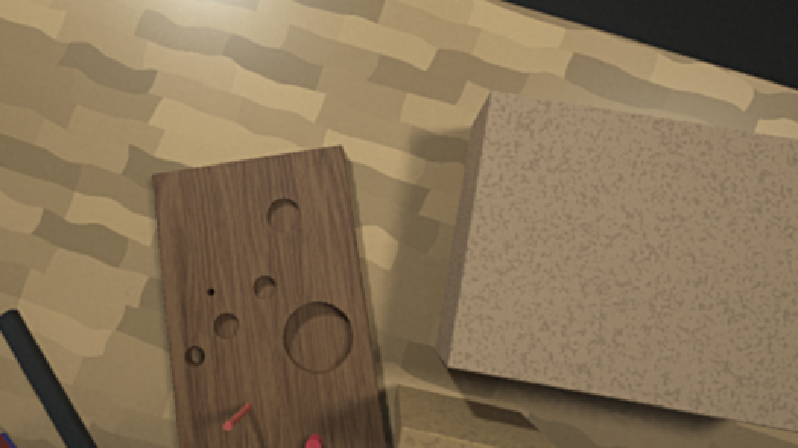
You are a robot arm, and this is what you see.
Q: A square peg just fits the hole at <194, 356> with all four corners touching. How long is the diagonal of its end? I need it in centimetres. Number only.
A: 1.3
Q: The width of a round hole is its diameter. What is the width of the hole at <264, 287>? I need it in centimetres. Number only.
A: 1.5
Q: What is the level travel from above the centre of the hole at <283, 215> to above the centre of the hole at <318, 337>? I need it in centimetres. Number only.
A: 8.2
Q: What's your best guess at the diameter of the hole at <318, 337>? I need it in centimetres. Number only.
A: 4.5
